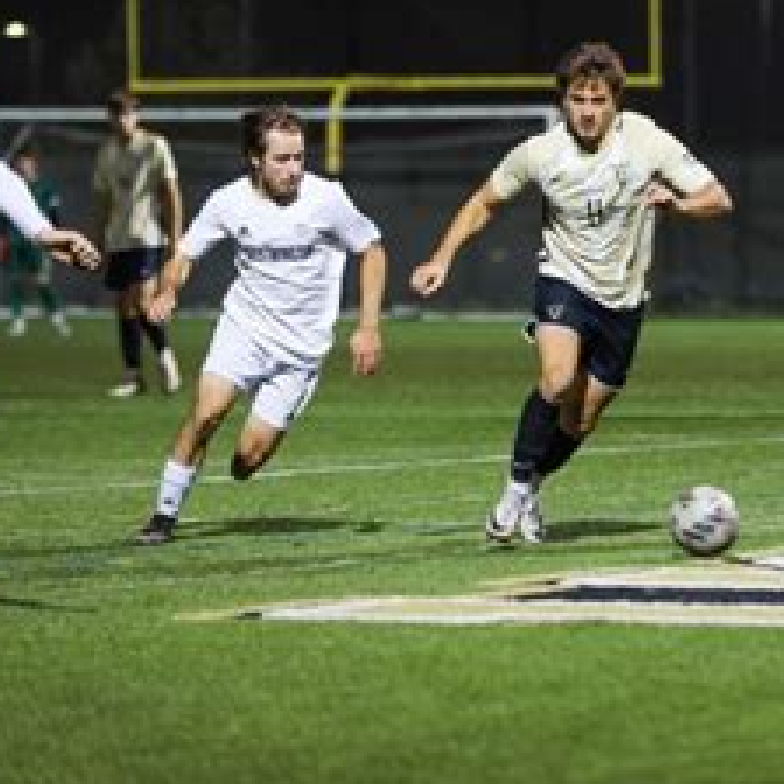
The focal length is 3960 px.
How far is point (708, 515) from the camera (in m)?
15.344
